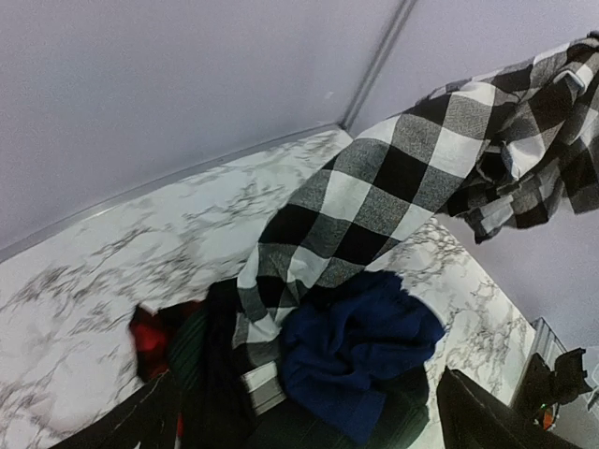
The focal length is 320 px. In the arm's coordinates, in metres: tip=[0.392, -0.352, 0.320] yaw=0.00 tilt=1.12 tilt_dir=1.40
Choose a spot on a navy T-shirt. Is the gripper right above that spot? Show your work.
Navy T-shirt: at (360, 346)
Where the gripper would land: (228, 423)
Offset right in the image ~ 0.128 m
Offset up in the image ~ 0.084 m
Image right, in the arm's axes = (cos(yaw), sin(yaw)) = (cos(0.00), sin(0.00)) = (1.000, 0.000)
Image up, in the arm's axes = (-sin(yaw), cos(yaw)) = (0.000, 1.000)
Move = offset right * image right + offset up * image up = 0.128 * (1.000, 0.000) + 0.084 * (0.000, 1.000) = (0.128, 0.084) m
Goal = tip + move = (0.392, -0.352) + (0.128, 0.084) = (0.520, -0.268) m
Distance to move = sqrt(0.128**2 + 0.084**2) = 0.153 m
Lined up (within 0.02 m)? 0.153 >= 0.02, so no
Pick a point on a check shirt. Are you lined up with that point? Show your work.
Check shirt: at (374, 192)
Where the gripper would land: (228, 423)
Offset right in the image ~ 0.061 m
Offset up in the image ~ 0.139 m
Image right, in the arm's axes = (cos(yaw), sin(yaw)) = (cos(0.00), sin(0.00)) = (1.000, 0.000)
Image up, in the arm's axes = (-sin(yaw), cos(yaw)) = (0.000, 1.000)
Move = offset right * image right + offset up * image up = 0.061 * (1.000, 0.000) + 0.139 * (0.000, 1.000) = (0.061, 0.139) m
Goal = tip + move = (0.392, -0.352) + (0.061, 0.139) = (0.453, -0.213) m
Distance to move = sqrt(0.061**2 + 0.139**2) = 0.152 m
Lined up (within 0.02 m)? 0.152 >= 0.02, so no
